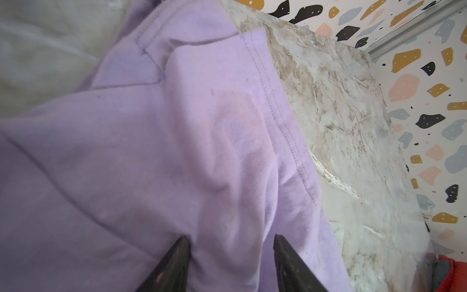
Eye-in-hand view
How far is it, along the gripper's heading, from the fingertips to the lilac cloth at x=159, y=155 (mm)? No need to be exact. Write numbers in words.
Twenty-four millimetres
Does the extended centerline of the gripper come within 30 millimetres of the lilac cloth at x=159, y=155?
No
